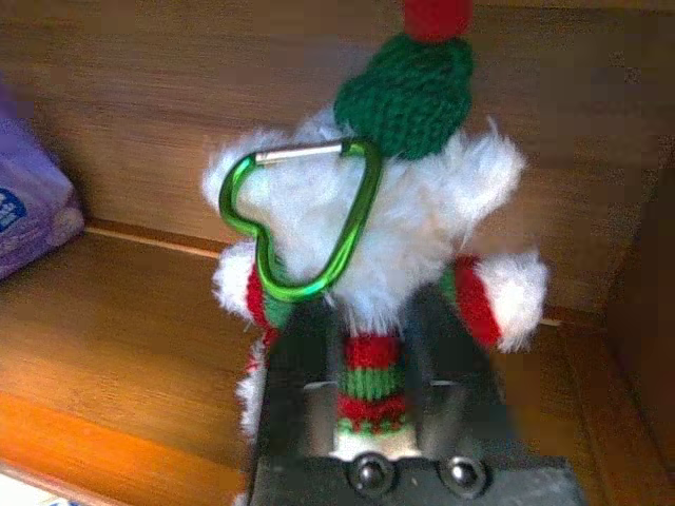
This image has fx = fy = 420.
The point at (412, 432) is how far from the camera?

Roughly 3 in from the viewpoint.

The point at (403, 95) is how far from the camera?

Roughly 3 in from the viewpoint.

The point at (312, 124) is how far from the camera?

Roughly 4 in from the viewpoint.

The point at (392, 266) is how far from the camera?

Roughly 4 in from the viewpoint.

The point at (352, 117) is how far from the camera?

Roughly 4 in from the viewpoint.

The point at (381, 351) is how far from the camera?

Roughly 4 in from the viewpoint.

